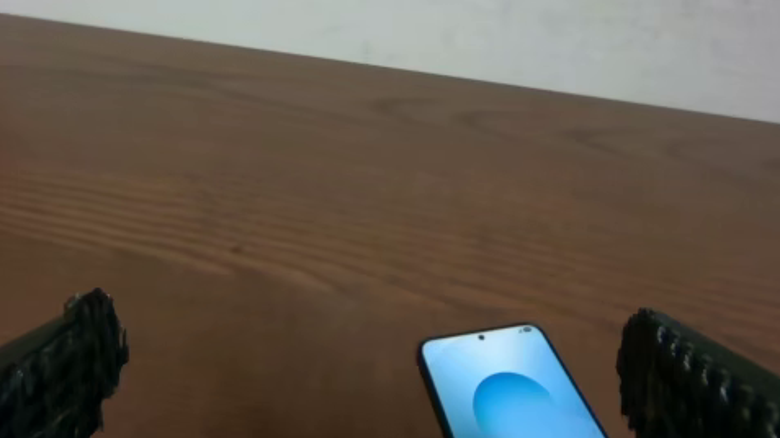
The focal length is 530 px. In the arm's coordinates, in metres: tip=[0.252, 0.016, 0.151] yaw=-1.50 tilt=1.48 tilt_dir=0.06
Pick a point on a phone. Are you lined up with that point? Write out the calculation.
Phone: pixel (499, 381)
Going straight down, the gripper lands: below the picture
Gap right in the picture: about 0.084 m
Gap up in the picture: about 0.103 m
Picture right, in the arm's axes = (cos(yaw), sin(yaw)) = (cos(-1.50), sin(-1.50)) = (0.071, -0.997)
Picture up, in the arm's axes = (-sin(yaw), cos(yaw)) = (0.997, 0.071)
Move = gap right * picture right + gap up * picture up = 0.084 * (0.071, -0.997) + 0.103 * (0.997, 0.071) = (0.109, -0.076) m
Target = tip + move = (0.252, 0.016) + (0.109, -0.076) = (0.361, -0.060) m
Distance to move = sqrt(0.109^2 + (-0.076)^2) = 0.133 m
Lined up (within 0.02 m)? 0.133 >= 0.02, so no
